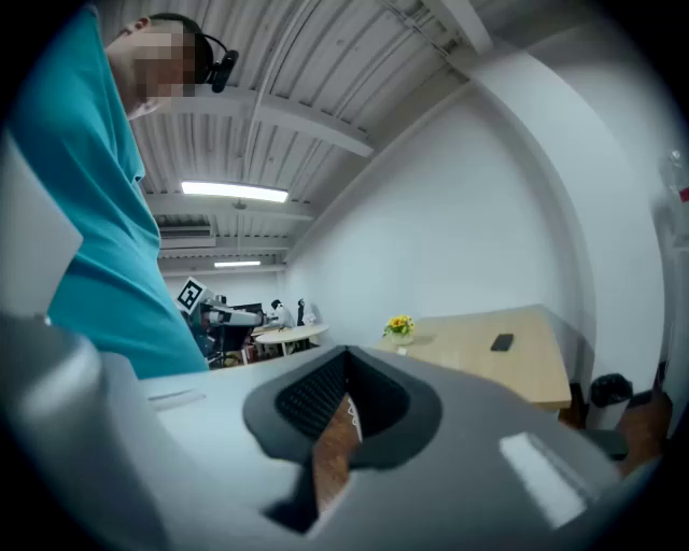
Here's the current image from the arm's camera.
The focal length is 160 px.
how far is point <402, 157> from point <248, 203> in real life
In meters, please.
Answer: 2.35m
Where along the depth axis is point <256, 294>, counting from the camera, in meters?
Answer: 4.96m
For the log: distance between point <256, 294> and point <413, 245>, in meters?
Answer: 5.10m
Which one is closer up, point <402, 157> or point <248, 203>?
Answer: point <402, 157>
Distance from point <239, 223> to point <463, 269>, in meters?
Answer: 3.84m
